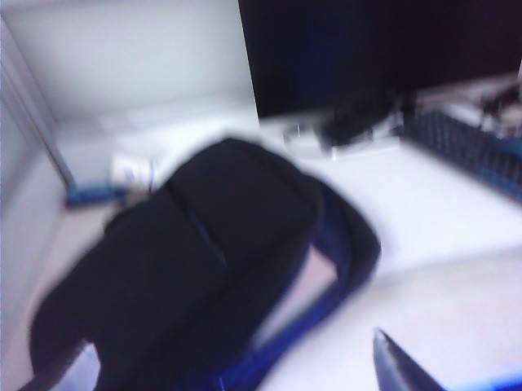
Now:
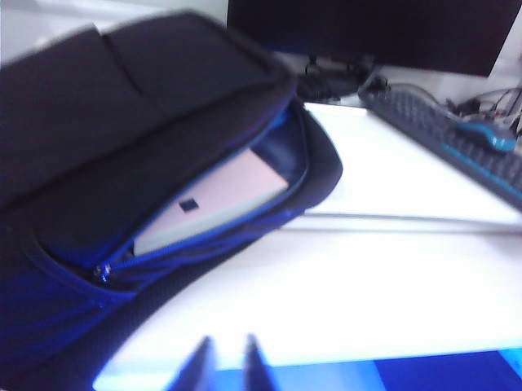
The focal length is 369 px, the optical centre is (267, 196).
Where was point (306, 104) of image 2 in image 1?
[342, 151]
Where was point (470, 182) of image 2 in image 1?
[510, 203]
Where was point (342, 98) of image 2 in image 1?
[374, 128]
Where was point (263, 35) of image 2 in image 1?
[289, 104]
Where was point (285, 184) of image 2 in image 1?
[336, 273]
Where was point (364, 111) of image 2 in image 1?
[398, 140]
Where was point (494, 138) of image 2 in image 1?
out of view
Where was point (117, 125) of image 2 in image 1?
[205, 282]
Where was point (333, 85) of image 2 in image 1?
[363, 123]
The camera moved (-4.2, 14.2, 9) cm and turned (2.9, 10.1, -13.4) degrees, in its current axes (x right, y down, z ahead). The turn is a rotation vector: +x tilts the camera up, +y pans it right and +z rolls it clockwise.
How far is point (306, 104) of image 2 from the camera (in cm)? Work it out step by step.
In image 1: (342, 151)
Lens distortion: small
Without the rotation = (342, 151) rotated by (-2.9, -10.1, 13.4) degrees = (282, 181)
Disparity in y = 181 - 104 = 77 px
Pixels from centre = 181 - 196 = -15 px
Depth = (focal length · move down - pixels from centre · move ahead) / disparity = (369 · 14.2 - (-15) · 9) / 77 = (5239.8 - (-135)) / 77 = 5374.8 / 77 = 69.8 cm
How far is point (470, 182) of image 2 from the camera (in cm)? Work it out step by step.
In image 1: (510, 203)
Lens distortion: small
Without the rotation = (510, 203) rotated by (-2.9, -10.1, 13.4) degrees = (418, 264)
Disparity in y = 264 - 182 = 82 px
Pixels from centre = 264 - 196 = 68 px
Depth = (focal length · move down - pixels from centre · move ahead) / disparity = (369 · 14.2 - 68 · 9) / 82 = (5239.8 - 612) / 82 = 4627.8 / 82 = 56.4 cm
